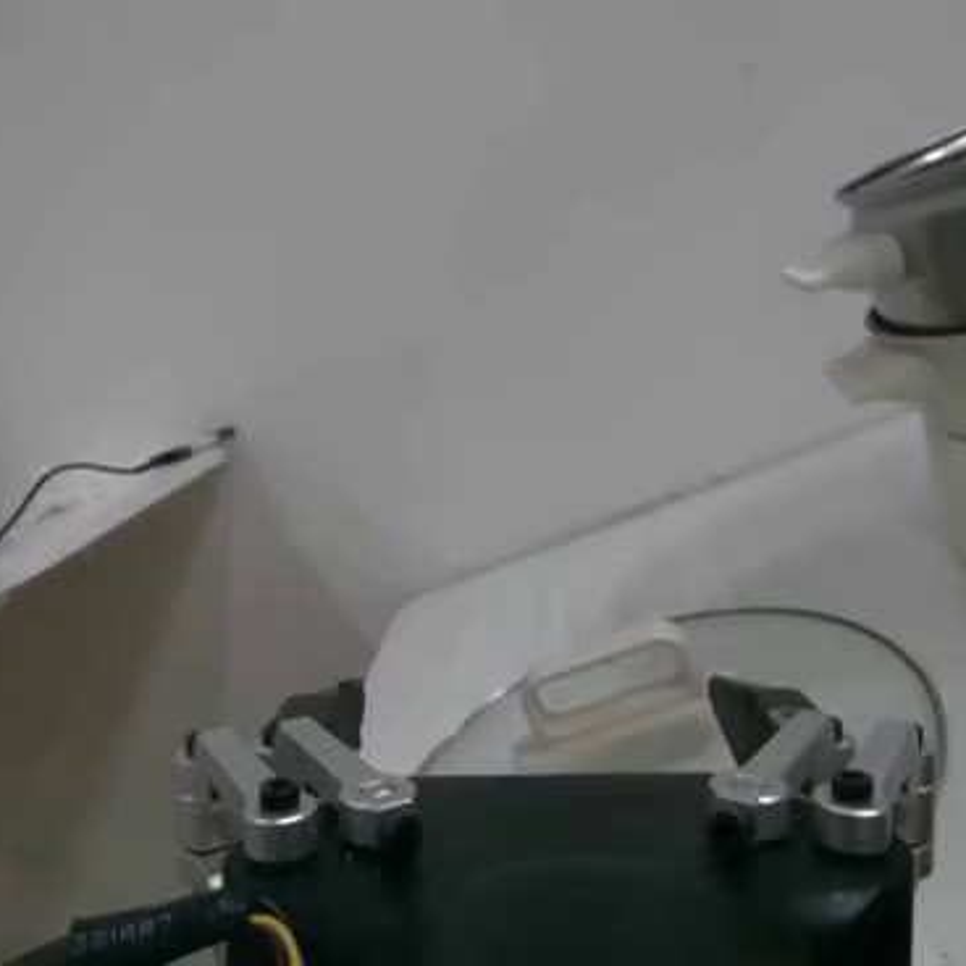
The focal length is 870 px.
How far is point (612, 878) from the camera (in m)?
0.14
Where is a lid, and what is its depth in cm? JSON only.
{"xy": [618, 712], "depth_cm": 43.0}
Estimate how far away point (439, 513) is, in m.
0.82
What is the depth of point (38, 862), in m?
0.96
